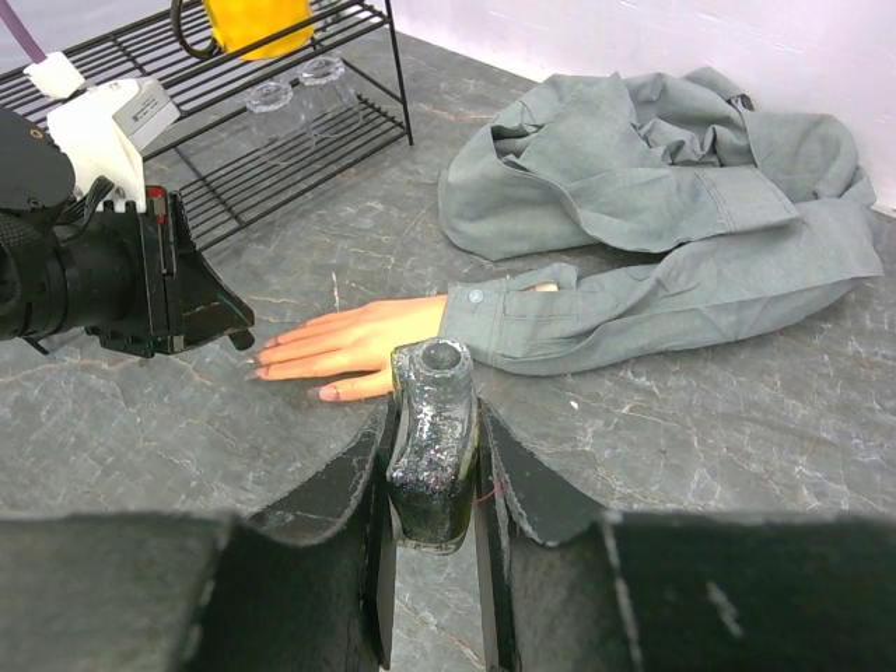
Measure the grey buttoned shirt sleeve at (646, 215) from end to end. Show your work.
Real size ≈ 36.6 cm
Edge pixels: (449, 237), (871, 191)
Size in pixels = √((871 - 449)² + (237 - 191)²) = 424 px
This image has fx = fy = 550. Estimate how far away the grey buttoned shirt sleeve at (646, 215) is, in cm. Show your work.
Distance = focal length × real size / size in pixels = 550 × 36.6 / 424 = 47.5 cm
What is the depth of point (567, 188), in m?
0.486
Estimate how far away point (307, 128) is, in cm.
61.0
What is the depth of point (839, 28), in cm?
47.2
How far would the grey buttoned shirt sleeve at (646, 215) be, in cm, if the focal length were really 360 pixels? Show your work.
Distance = focal length × real size / size in pixels = 360 × 36.6 / 424 = 31.1 cm
